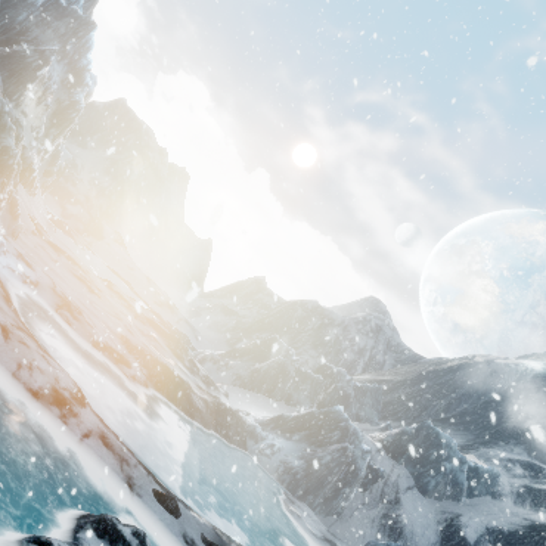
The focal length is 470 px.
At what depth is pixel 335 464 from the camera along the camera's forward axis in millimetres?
32772

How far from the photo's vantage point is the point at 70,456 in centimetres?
968

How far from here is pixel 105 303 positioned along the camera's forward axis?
93.8 ft

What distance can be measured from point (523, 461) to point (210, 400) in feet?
102

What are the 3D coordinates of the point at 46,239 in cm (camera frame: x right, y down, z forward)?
(-1417, -210, 2754)

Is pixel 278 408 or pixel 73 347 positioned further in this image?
pixel 278 408

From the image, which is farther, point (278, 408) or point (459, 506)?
point (278, 408)

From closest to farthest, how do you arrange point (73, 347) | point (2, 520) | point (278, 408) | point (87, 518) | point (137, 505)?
point (2, 520), point (87, 518), point (137, 505), point (73, 347), point (278, 408)

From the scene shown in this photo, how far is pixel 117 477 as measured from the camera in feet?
34.5

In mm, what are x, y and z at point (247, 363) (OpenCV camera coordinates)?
(-2931, 8402, 47162)

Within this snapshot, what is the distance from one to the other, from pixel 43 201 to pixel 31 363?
3096cm

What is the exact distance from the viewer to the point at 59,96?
34537 mm

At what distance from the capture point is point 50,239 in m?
28.5

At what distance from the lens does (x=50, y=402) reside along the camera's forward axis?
10263 millimetres

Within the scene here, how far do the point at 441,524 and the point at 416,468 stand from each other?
4.20 m

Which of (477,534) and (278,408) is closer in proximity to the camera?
(477,534)

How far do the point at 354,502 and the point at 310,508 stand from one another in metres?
4.01

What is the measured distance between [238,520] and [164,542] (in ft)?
25.0

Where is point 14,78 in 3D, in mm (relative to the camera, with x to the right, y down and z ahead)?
(-17581, -13141, 28358)

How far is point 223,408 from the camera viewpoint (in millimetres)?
27787

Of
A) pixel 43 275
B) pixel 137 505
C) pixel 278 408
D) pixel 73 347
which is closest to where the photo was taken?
pixel 137 505

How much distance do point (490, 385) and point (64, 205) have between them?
2247 inches

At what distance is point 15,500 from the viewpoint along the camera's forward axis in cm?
738
